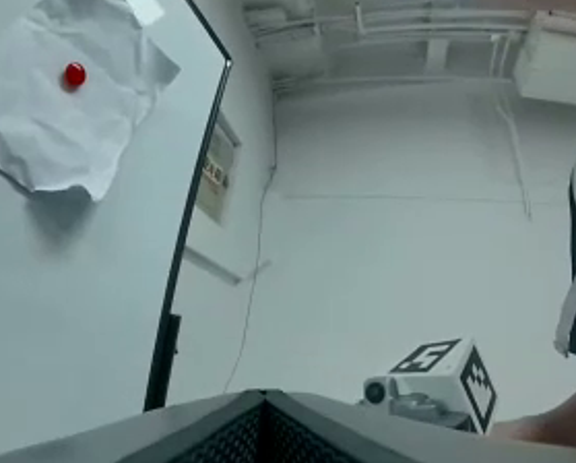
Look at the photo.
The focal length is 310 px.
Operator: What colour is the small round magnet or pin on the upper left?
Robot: It is red.
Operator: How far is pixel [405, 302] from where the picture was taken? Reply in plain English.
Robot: Pixel [405, 302] lies at roughly 5.8 feet from the camera.
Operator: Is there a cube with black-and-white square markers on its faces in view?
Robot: Yes, there is a cube with black-and-white markers near the bottom right.
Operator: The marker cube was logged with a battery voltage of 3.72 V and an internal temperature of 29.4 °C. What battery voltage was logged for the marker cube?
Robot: The logged battery voltage was 3.72 V.
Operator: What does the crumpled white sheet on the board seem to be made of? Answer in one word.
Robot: Paper
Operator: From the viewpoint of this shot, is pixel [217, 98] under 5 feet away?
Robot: Yes.
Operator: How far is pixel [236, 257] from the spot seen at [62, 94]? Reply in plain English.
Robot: distance from pixel [236, 257] to the spot seen at [62, 94] is roughly 5.3 feet
